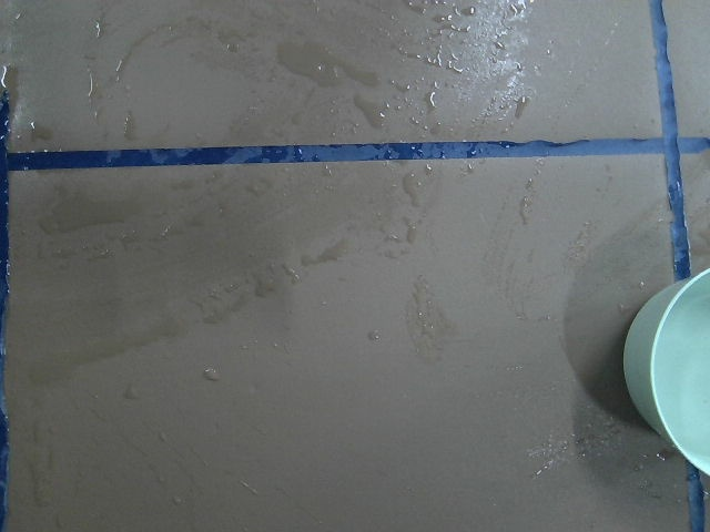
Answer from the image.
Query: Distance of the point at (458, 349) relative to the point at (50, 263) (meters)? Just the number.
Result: 0.238
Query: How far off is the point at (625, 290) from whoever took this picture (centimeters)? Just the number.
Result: 31.0
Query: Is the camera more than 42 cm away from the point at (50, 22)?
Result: Nope.
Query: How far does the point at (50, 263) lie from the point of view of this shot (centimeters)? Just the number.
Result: 28.9
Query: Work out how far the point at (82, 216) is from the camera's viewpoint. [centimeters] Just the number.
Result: 29.2
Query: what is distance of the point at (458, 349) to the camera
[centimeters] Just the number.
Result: 30.2
